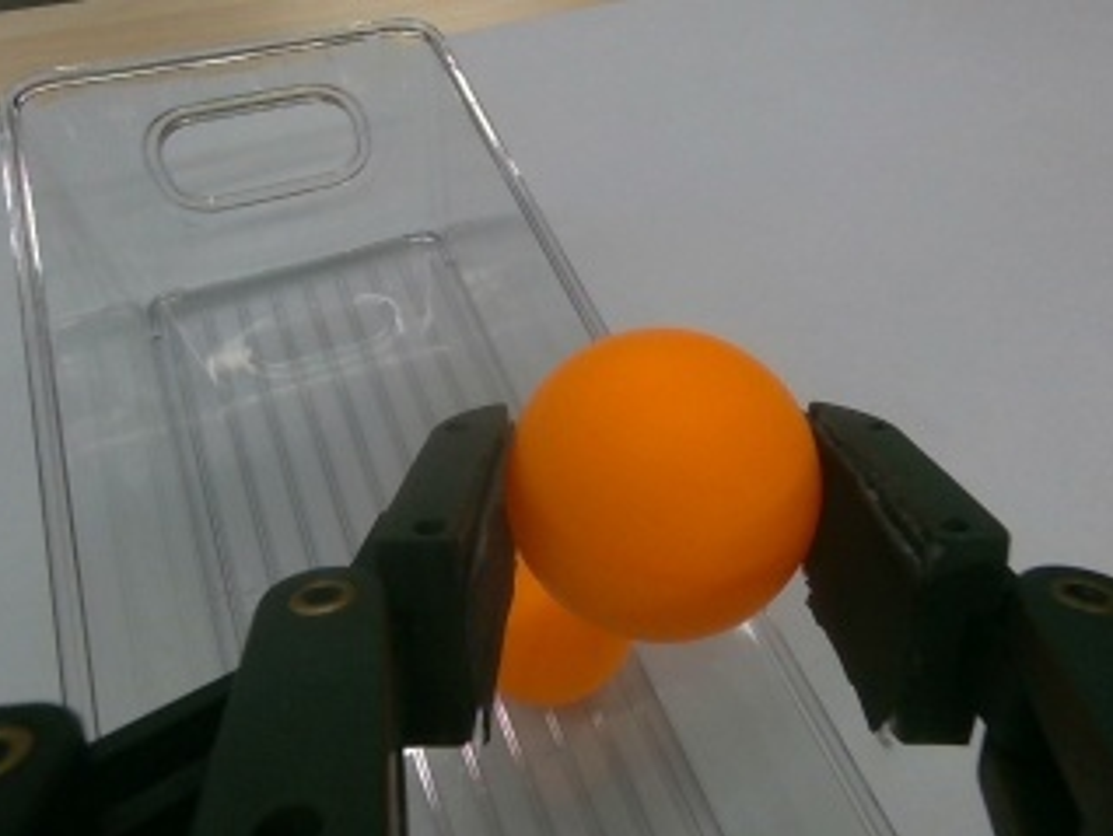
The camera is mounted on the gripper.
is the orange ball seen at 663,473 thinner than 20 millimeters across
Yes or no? No
